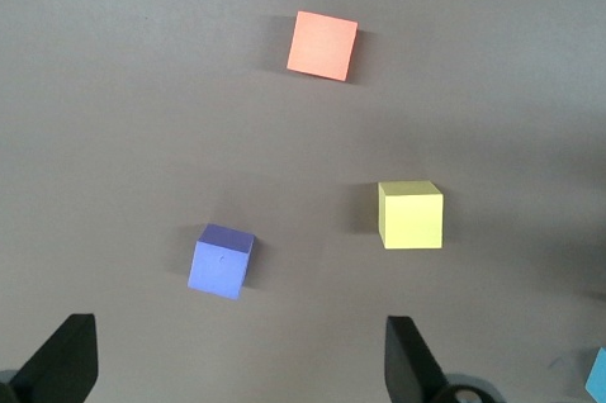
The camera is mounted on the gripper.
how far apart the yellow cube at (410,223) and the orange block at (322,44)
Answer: 21.1 centimeters
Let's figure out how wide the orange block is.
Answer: 6.0 centimeters
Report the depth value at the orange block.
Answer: 50.5 centimeters
